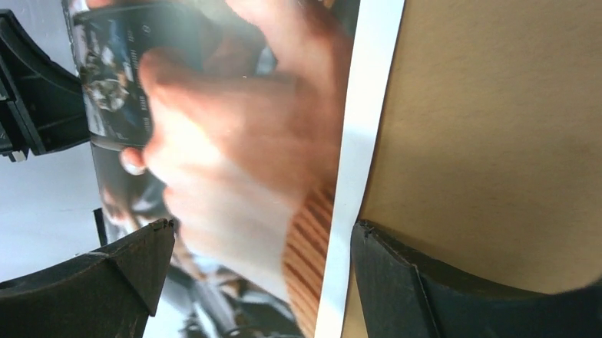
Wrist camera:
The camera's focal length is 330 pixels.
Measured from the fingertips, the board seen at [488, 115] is 9.6 centimetres away.
